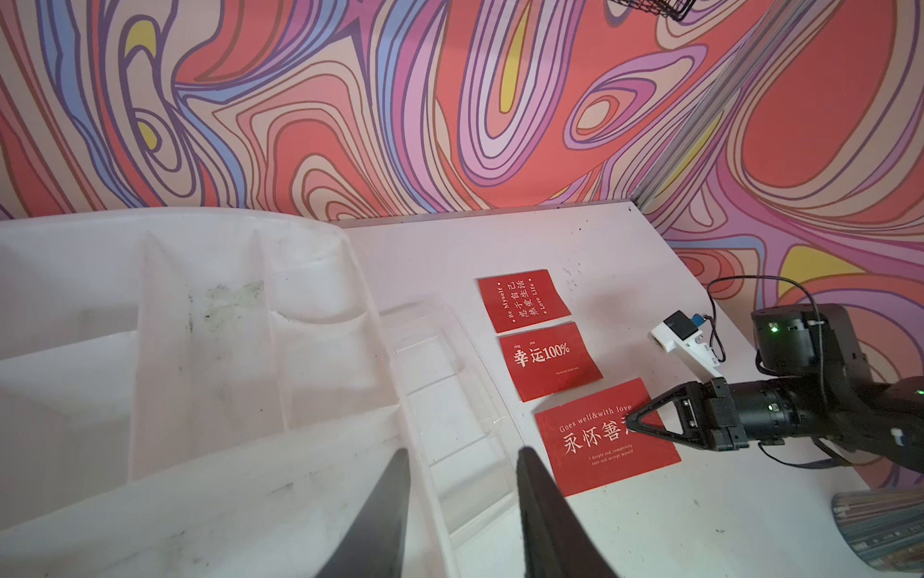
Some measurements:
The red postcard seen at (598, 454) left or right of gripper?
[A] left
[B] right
[B] right

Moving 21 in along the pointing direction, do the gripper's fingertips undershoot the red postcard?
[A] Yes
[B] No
[B] No

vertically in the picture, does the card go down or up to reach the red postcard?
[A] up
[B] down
[B] down

